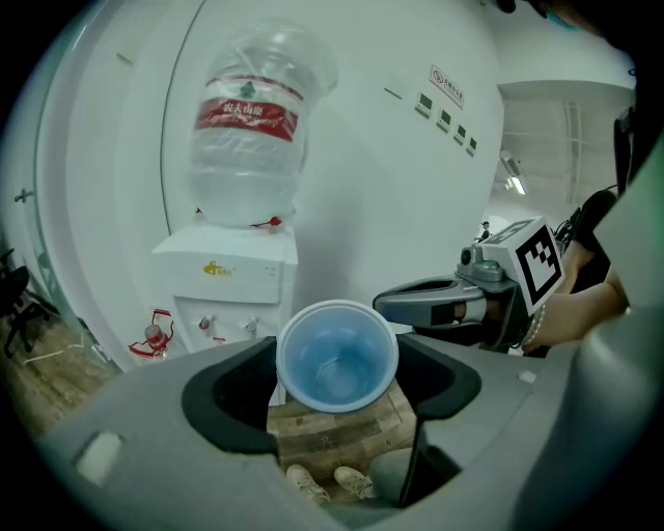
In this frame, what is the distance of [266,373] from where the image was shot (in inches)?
2.93

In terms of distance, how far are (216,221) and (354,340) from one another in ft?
1.133

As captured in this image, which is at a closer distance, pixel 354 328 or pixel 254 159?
pixel 354 328

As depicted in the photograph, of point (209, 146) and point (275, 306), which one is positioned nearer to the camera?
point (209, 146)

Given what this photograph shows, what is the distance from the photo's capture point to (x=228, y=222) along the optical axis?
287mm

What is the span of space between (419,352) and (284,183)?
1.118 ft

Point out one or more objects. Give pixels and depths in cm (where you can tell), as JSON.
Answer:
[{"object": "taps", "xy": [205, 323], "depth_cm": 27.7}, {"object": "blue cup", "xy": [337, 357], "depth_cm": 11.2}, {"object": "big clear bottle", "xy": [249, 134]}]

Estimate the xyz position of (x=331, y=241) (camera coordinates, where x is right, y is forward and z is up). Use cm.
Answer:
(-1.2, 59.7, 8.6)

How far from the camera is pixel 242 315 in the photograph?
34.7 cm

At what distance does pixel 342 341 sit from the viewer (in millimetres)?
112

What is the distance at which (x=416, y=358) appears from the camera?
7.2 centimetres

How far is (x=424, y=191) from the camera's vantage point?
0.618 meters

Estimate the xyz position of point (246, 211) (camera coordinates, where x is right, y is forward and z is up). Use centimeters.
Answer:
(-17.7, 28.2, 10.5)

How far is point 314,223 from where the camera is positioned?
547 millimetres

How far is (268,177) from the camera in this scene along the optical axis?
0.837ft

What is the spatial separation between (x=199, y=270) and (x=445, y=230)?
3.424ft

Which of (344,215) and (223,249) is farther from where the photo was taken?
(344,215)

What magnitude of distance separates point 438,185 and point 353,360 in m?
0.834
